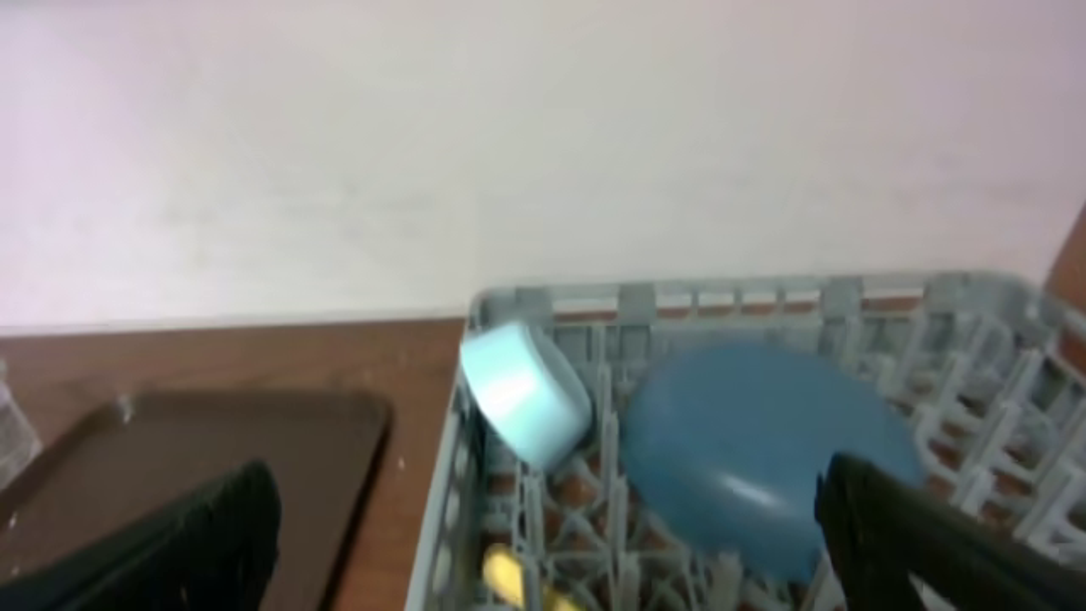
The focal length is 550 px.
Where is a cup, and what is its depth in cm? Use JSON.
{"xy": [521, 379], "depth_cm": 37.5}
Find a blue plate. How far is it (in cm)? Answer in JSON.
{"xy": [744, 413], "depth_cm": 35.5}
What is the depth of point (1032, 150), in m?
0.544
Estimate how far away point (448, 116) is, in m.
0.529
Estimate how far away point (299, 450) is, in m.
0.485
